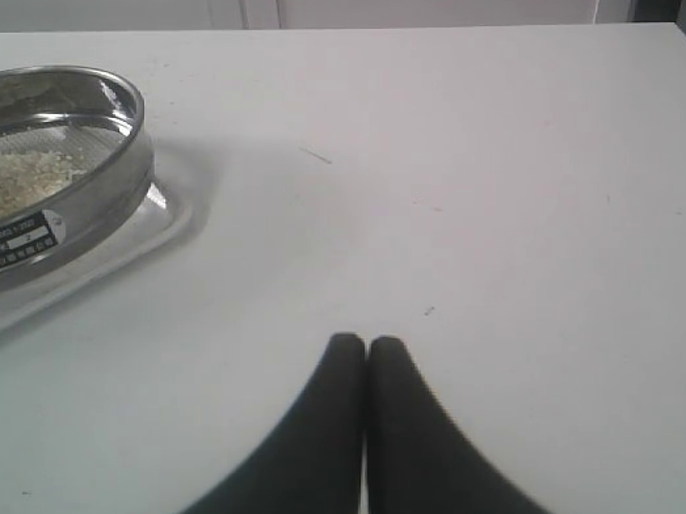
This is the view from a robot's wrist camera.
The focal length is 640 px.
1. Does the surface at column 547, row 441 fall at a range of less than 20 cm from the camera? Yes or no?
No.
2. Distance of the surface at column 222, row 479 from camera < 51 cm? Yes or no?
Yes.
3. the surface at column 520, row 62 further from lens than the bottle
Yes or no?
I can't see the bottle here.
